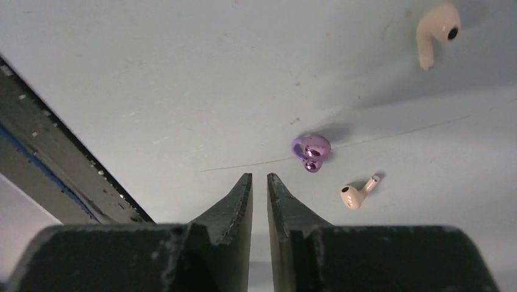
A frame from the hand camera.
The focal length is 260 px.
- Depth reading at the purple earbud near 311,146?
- 175mm.
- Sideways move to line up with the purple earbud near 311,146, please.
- Right by 34mm.
